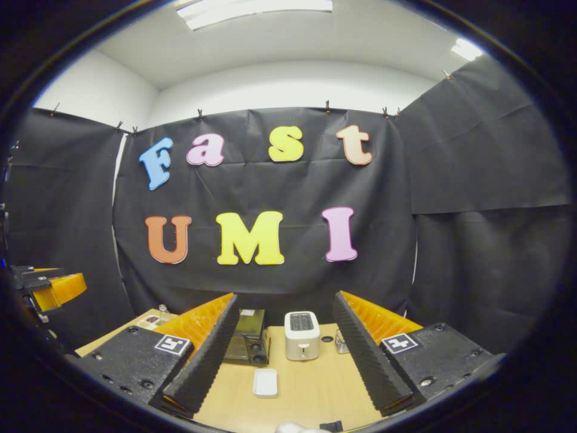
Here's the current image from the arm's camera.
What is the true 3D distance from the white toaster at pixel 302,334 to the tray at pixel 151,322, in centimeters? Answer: Around 78.8 cm
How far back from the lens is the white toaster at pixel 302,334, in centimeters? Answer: Around 52.5 cm
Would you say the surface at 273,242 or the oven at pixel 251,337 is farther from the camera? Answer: The surface at 273,242
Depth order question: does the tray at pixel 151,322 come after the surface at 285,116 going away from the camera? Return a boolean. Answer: False
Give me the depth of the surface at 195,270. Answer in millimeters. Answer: Around 922 mm
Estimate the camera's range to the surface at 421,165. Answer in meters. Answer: Around 0.839 m
